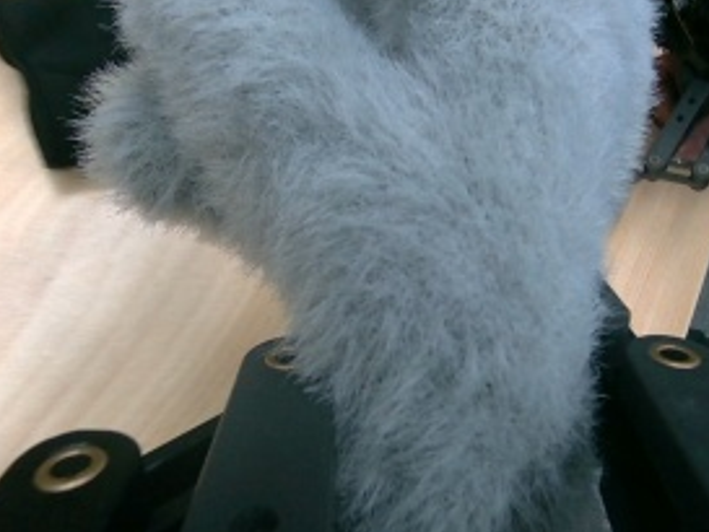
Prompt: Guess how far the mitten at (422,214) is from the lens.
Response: The distance from the camera to the mitten at (422,214) is 7.0 cm.

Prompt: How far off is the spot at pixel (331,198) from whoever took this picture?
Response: From the viewpoint of this photo, the spot at pixel (331,198) is 7.2 cm away.

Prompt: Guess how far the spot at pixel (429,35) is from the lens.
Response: From the lens, the spot at pixel (429,35) is about 7.4 cm away.

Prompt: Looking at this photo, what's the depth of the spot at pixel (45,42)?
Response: The distance between the lens and the spot at pixel (45,42) is 23.8 cm.

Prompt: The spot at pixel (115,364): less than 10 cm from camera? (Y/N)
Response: N

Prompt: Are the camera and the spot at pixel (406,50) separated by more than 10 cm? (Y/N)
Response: N

